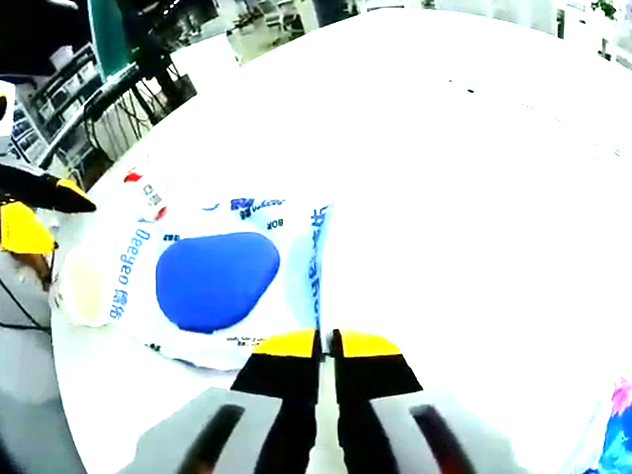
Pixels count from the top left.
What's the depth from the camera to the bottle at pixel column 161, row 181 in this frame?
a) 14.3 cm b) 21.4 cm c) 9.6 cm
b

